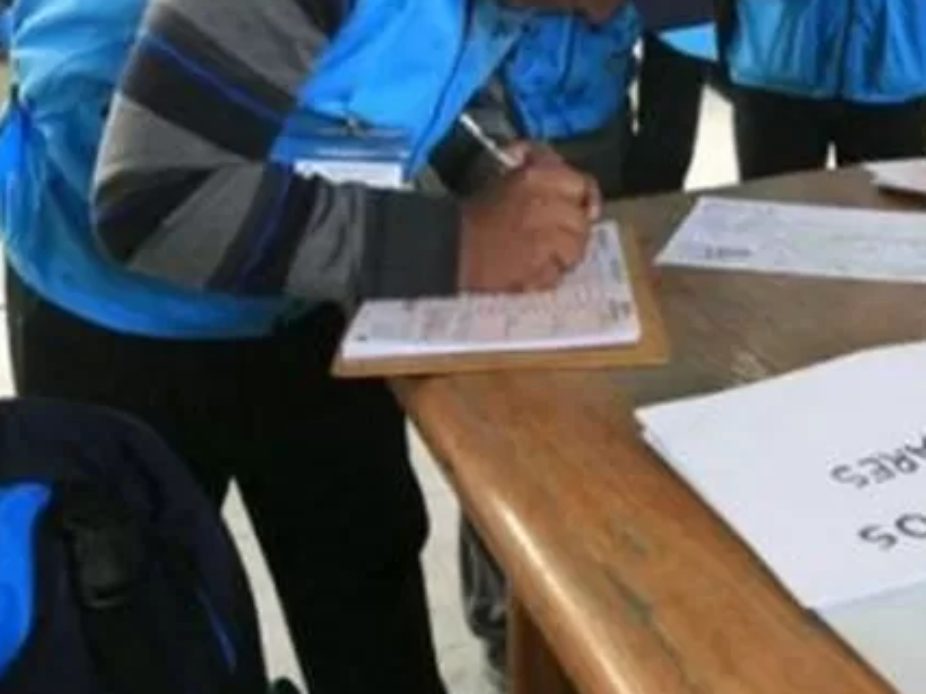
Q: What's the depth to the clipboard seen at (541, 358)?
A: about 117.0 cm
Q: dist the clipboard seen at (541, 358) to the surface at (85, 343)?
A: about 35.7 cm
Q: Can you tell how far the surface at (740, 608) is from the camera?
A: about 92.5 cm
